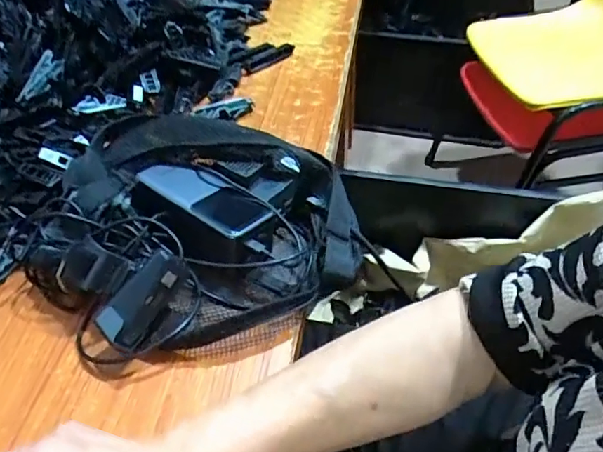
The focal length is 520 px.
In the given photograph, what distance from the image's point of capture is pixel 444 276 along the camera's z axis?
1.055m

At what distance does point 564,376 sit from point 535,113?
0.882 metres

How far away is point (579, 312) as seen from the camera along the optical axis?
27.1cm

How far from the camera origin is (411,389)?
327 millimetres

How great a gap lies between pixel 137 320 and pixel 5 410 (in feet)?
0.378

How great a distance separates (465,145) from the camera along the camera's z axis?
1.576 m

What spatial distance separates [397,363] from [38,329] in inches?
11.51

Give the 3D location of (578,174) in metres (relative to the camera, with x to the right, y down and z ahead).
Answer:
(0.595, -0.111, 1.123)

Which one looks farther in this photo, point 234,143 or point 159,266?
point 234,143

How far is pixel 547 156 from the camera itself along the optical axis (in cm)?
106.2

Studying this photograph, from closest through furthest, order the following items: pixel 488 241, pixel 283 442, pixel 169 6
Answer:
1. pixel 283 442
2. pixel 169 6
3. pixel 488 241

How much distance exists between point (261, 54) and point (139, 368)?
1.541 ft

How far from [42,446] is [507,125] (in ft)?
3.455

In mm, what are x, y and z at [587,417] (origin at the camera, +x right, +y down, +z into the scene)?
(131, 88, 240)

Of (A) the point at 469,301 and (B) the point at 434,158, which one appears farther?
(B) the point at 434,158

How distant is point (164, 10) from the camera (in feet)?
2.133

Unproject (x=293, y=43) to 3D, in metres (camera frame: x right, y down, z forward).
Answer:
(-0.011, -0.257, 0.735)

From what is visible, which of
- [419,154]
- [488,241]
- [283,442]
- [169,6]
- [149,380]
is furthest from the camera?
[419,154]

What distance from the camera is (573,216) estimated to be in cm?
93.1

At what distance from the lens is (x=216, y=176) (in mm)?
465

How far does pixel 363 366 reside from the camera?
1.079ft

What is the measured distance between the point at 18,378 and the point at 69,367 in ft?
0.130

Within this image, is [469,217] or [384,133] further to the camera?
[384,133]
